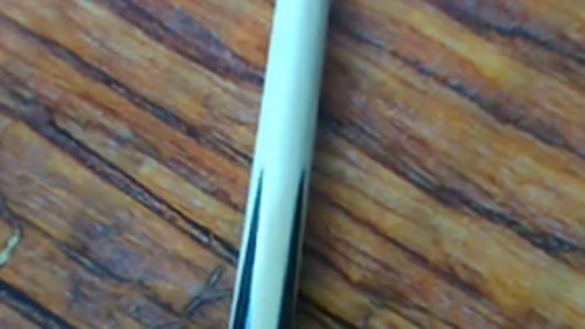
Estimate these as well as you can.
Q: How far do you reckon point column 61, row 134 is from point column 431, row 207 in centimeters? Number only.
A: 10.6
Q: Looking at this photo, what's the depth of point column 61, row 134 in centimeters? Number only.
A: 26.6
Q: camera to point column 313, row 305 longer than camera to point column 284, row 252? Write 1 for yes and 0 for no.
A: 1
Q: Estimate the camera's range to point column 431, row 207. Give it in centimeters. Number only.
A: 26.3
Q: What's the range from the camera to point column 296, row 13 in centimeters? Number only.
A: 25.0
Q: Say the depth of point column 296, row 94. Give it in centimeters. Number only.
A: 24.4
Q: please estimate depth for point column 252, row 3
Give it in centimeters. Number only.
A: 26.4
